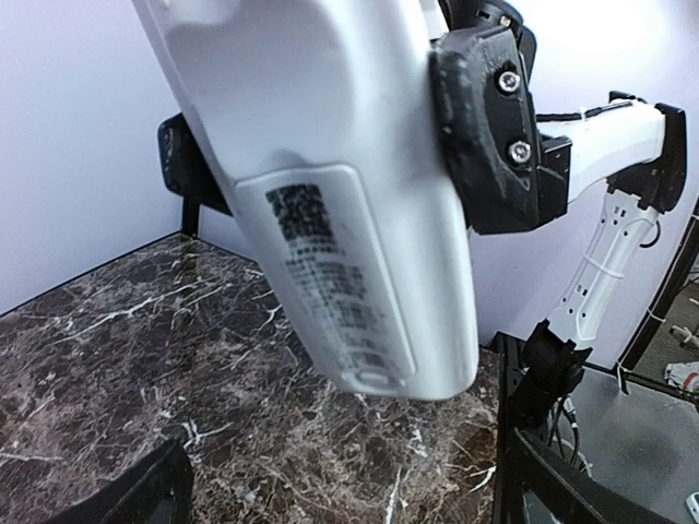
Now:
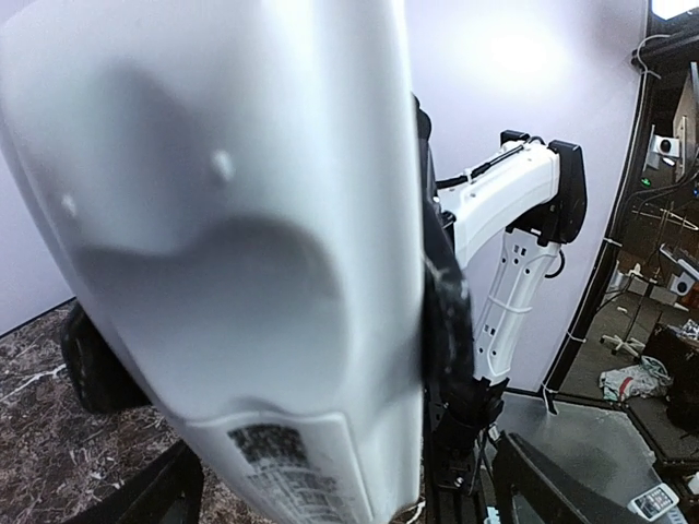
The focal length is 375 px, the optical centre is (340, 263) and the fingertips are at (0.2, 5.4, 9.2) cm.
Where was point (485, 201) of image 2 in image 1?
[597, 138]
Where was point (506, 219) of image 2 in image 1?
[613, 166]
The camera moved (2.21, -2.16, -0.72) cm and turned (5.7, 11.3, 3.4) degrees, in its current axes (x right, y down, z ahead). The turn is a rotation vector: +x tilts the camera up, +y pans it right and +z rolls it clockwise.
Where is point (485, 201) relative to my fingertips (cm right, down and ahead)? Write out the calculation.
In image 1: (597, 138)
Lens distortion: too large to triangulate
Estimated depth ≈ 28.1 cm
Right of the camera ≈ 11.5 cm
Down from the camera ≈ -4.9 cm
Offset = (right, down, depth) − fingertips = (11.5, -4.9, 28.1) − (0.2, 5.4, 9.2) = (11.3, -10.3, 18.9) cm
Is that point where the fingertips would close? no
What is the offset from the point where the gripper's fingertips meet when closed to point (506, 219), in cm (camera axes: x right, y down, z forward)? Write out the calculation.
In image 1: (613, 166)
Lens distortion: too large to triangulate
Estimated depth ≈ 30.3 cm
Right of the camera ≈ 14.4 cm
Down from the camera ≈ -3.8 cm
Offset = (right, down, depth) − fingertips = (14.4, -3.8, 30.3) − (0.2, 5.4, 9.2) = (14.2, -9.2, 21.1) cm
Is that point where the fingertips would close? no
